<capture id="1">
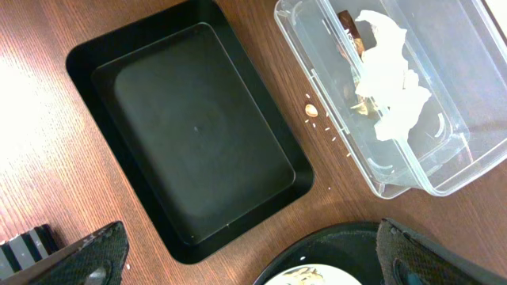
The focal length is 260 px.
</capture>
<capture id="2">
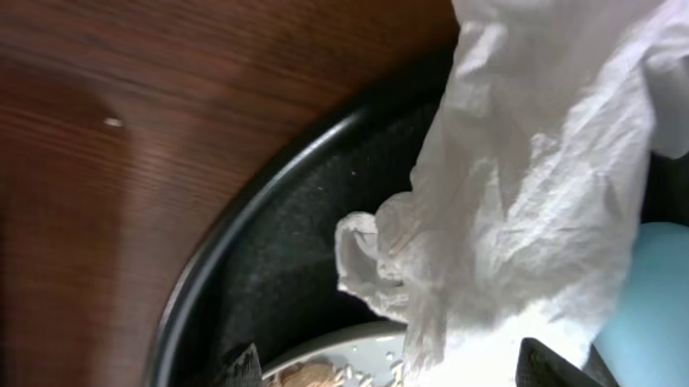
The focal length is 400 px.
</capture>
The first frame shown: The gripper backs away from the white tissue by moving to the left.
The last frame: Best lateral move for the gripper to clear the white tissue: left.
